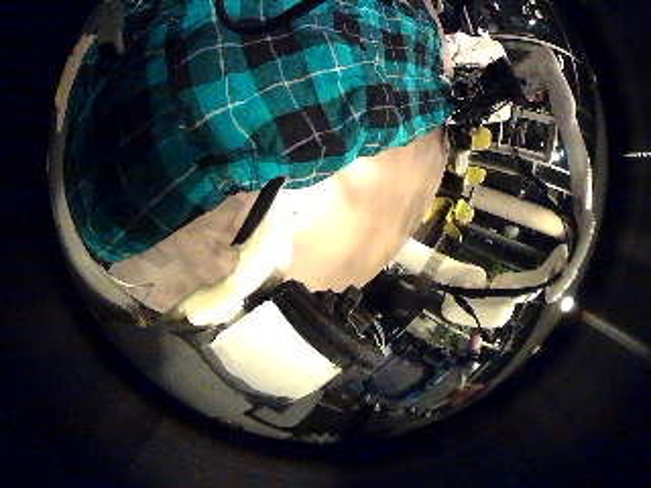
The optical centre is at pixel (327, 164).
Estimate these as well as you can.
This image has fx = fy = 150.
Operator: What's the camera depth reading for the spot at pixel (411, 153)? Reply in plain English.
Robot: I'd say 10.3 inches.
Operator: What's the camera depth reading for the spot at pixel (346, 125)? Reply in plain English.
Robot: I'd say 4.4 inches.
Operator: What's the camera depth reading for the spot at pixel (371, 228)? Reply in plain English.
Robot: I'd say 9.4 inches.
